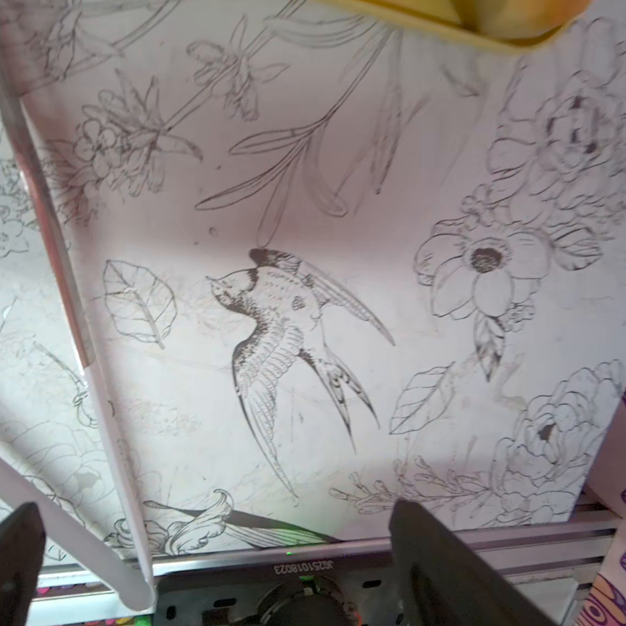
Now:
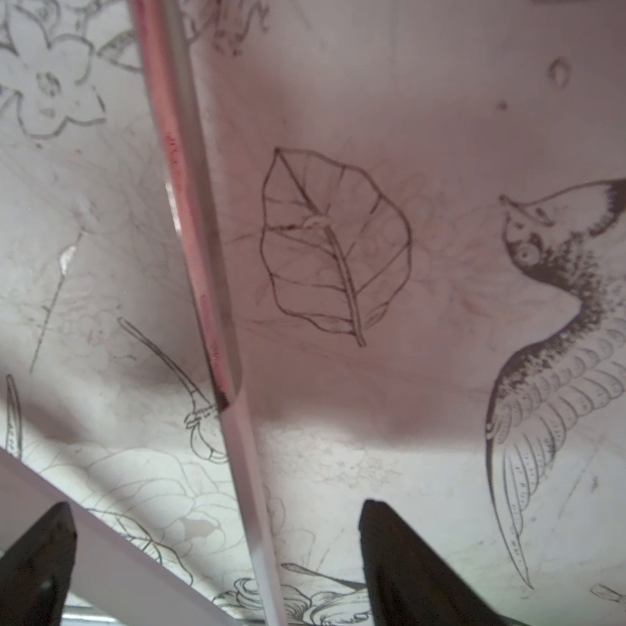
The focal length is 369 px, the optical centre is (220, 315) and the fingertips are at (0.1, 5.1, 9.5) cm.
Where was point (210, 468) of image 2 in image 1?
[90, 432]
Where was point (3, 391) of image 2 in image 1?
out of view
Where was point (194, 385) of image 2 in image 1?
[77, 378]
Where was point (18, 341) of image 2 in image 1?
out of view
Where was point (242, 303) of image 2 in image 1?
[99, 330]
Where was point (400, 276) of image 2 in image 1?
[173, 312]
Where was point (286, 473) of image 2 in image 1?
[136, 430]
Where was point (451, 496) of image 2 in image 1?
[231, 434]
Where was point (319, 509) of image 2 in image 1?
[160, 454]
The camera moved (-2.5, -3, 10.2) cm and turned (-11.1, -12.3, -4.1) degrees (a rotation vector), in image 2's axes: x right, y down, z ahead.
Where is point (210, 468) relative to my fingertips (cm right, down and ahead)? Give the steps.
In image 1: (90, 432)
Lens distortion: small
Corrected for the turn = (90, 432) rotated by (11.1, 12.3, 4.1) degrees = (173, 347)
Shift in y = 347 − 468 = -121 px
Pixels from centre = 347 − 315 = 32 px
Depth = (focal length × move down − pixels from centre × move ahead) ÷ shift = (369 × (-3) − 32 × 10.2) ÷ (-121) = (-1107 − 326.4) ÷ (-121) = -1433.4 ÷ (-121) = 11.8 cm
Right of the camera ≈ -0.3 cm
Down from the camera ≈ 4.6 cm
Offset = (right, down, depth) − fingertips = (-0.3, 4.6, 11.8) − (0.1, 5.1, 9.5) = (-0.4, -0.5, 2.3) cm
Would the fingertips close on that exact spot? no
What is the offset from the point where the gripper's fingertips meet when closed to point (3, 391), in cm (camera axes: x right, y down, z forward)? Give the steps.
In image 1: out of view, so can't triangulate
Estimated depth ≈ 10.5 cm
Right of the camera ≈ -6.2 cm
Down from the camera ≈ 2.0 cm
Offset = (right, down, depth) − fingertips = (-6.2, 2.0, 10.5) − (0.1, 5.1, 9.5) = (-6.3, -3.1, 1.0) cm
Would the fingertips close on that exact spot? no
